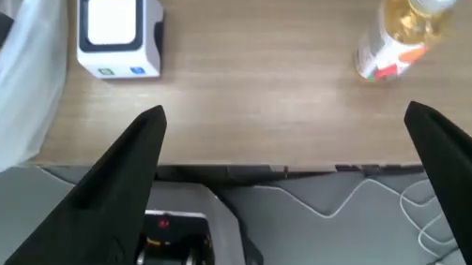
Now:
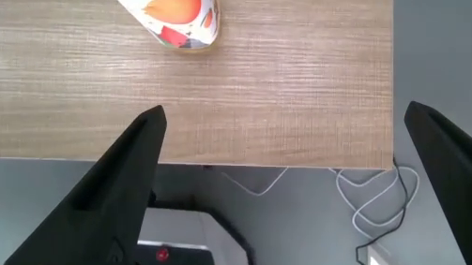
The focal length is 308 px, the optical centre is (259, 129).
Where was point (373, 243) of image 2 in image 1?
[440, 261]
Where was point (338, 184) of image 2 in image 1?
[401, 205]
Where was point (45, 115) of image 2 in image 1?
[271, 133]
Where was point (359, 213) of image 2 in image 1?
[424, 232]
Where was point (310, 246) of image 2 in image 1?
out of view
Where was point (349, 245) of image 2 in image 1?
[419, 262]
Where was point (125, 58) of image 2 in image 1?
[328, 89]
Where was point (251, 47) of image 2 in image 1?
[421, 79]
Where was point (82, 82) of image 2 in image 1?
[297, 108]
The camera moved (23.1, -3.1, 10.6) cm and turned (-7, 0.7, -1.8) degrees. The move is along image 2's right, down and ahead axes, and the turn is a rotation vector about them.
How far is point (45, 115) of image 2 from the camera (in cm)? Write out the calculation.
Same point in image 1: (271, 133)
Lens distortion: small
Without the rotation = (271, 133) rotated by (7, -0.7, 1.8) degrees = (268, 96)
Shift in x = 268 - 45 = 223 px
Pixels from centre = 268 - 259 = 9 px
Depth = (focal length * move right - pixels from centre * move ahead) / shift = (308 * 23.1 - 9 * 10.6) / 223 = (7114.8 - 95.4) / 223 = 7019.4 / 223 = 31.5 cm
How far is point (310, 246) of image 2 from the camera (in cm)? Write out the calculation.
Same point in image 1: out of view, so can't triangulate
Depth: about 102.7 cm
